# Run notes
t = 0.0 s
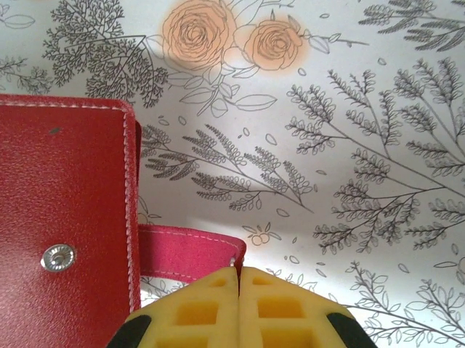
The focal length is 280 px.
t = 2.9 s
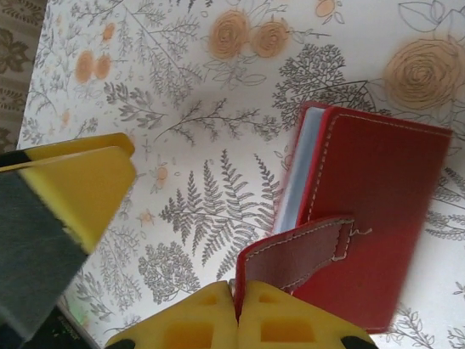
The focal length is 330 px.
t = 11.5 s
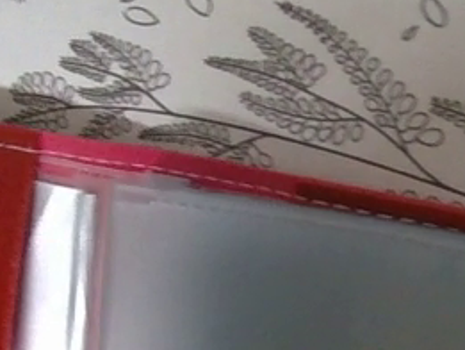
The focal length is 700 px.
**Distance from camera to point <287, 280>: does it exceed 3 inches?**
yes

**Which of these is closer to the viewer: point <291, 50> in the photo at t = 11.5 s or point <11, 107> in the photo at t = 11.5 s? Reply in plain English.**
Between point <291, 50> in the photo at t = 11.5 s and point <11, 107> in the photo at t = 11.5 s, the one more in the foreground is point <291, 50> in the photo at t = 11.5 s.

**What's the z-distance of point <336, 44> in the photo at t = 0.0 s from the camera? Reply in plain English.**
The depth at point <336, 44> in the photo at t = 0.0 s is 5.4 inches.

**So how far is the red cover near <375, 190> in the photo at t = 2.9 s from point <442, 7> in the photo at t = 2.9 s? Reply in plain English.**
The real-world distance between the red cover near <375, 190> in the photo at t = 2.9 s and point <442, 7> in the photo at t = 2.9 s is approximately 4.5 inches.

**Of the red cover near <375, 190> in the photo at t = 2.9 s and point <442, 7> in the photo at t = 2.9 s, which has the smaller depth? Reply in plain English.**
Measured from the camera, the closer of the red cover near <375, 190> in the photo at t = 2.9 s and point <442, 7> in the photo at t = 2.9 s is the red cover near <375, 190> in the photo at t = 2.9 s.

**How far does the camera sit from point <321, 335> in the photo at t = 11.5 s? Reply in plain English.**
Point <321, 335> in the photo at t = 11.5 s has a depth from the camera of 3.7 inches.

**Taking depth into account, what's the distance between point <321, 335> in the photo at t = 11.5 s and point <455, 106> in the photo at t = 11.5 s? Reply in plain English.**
The distance of point <321, 335> in the photo at t = 11.5 s from point <455, 106> in the photo at t = 11.5 s is about 1.4 inches.

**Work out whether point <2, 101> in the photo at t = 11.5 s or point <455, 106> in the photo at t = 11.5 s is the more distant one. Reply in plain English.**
Between point <2, 101> in the photo at t = 11.5 s and point <455, 106> in the photo at t = 11.5 s, the more distant from the lens is point <2, 101> in the photo at t = 11.5 s.

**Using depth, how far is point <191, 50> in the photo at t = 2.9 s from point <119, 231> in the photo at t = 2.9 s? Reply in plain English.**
Between point <191, 50> in the photo at t = 2.9 s and point <119, 231> in the photo at t = 2.9 s, the distance is 7.3 inches.

